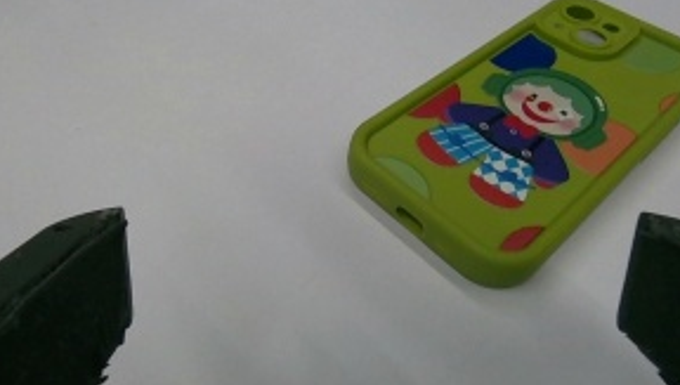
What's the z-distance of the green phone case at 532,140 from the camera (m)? about 0.181 m
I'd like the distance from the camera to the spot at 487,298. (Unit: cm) about 15.4 cm
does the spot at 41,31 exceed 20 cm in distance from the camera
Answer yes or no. yes
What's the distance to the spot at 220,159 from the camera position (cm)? about 19.0 cm
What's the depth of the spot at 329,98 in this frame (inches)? about 8.3 in
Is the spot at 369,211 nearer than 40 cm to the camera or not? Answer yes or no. yes
